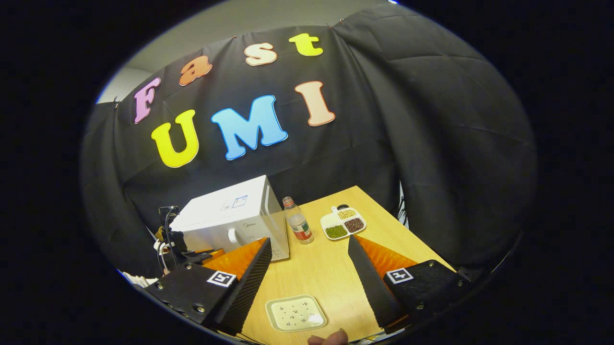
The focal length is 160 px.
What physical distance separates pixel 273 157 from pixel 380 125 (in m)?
0.628

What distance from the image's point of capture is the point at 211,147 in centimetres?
64.5

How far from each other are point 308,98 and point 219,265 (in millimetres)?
795

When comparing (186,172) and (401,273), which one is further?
(186,172)

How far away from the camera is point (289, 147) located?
2.389 feet

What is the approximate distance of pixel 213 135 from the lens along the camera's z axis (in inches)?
24.84

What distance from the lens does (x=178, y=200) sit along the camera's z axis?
25.85 inches

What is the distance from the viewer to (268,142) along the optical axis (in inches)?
27.63

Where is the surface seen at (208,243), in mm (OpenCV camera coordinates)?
(-311, 240, 365)

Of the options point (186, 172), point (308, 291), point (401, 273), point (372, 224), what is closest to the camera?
point (401, 273)

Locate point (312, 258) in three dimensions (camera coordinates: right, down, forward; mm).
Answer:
(17, 311, 446)

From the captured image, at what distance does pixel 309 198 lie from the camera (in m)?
0.816

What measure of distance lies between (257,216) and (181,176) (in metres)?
0.640

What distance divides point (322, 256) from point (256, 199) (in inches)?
11.79

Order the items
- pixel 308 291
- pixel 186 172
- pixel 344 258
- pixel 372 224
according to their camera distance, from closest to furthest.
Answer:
pixel 308 291
pixel 344 258
pixel 372 224
pixel 186 172

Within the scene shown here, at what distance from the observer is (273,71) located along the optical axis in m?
0.604

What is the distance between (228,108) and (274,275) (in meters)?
0.833

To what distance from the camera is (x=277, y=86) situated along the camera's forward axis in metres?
0.634

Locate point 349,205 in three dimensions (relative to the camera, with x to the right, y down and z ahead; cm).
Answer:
(18.7, 14.8, 64.7)

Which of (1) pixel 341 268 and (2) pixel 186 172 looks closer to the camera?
(1) pixel 341 268

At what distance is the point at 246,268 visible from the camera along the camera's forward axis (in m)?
0.083

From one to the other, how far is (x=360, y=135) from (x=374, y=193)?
0.414m
